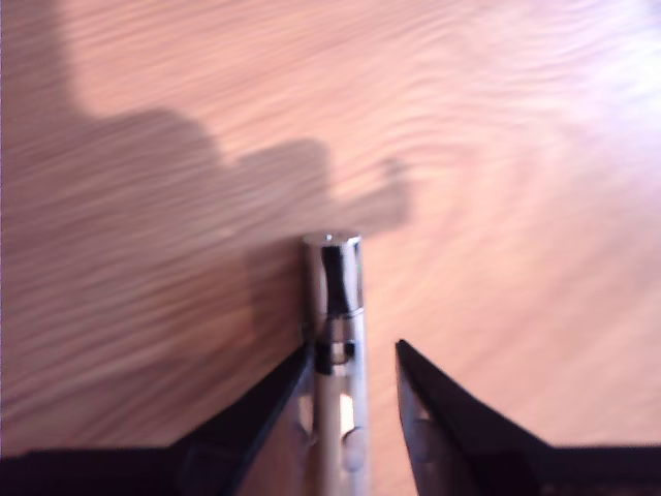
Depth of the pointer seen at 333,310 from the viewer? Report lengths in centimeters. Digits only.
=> 12.6
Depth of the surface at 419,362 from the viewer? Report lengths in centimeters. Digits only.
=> 11.5
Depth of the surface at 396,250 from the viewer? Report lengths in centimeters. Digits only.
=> 15.8
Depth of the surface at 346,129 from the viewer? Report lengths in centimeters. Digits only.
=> 13.9
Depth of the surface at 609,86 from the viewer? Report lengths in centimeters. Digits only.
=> 18.9
